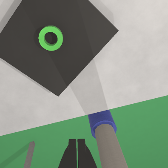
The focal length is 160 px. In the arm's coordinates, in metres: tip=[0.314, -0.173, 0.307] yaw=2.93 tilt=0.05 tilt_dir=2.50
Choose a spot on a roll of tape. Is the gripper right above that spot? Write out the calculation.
Roll of tape: pixel (45, 43)
Where the gripper would land: (69, 47)
Offset right in the image ≈ -0.056 m
Offset up in the image ≈ 0.016 m
Image right, in the arm's axes = (cos(yaw), sin(yaw)) = (cos(2.93), sin(2.93)) = (-0.978, 0.210)
Image up, in the arm's axes = (-sin(yaw), cos(yaw)) = (-0.210, -0.978)
Move = offset right × image right + offset up × image up = -0.056 × (-0.978, 0.210) + 0.016 × (-0.210, -0.978) = (0.051, -0.027) m
Goal = tip + move = (0.314, -0.173) + (0.051, -0.027) = (0.365, -0.200) m
Distance to move = √(0.051² + (-0.027)²) = 0.058 m
Lined up (within 0.02 m)? 0.058 ≥ 0.02, so no
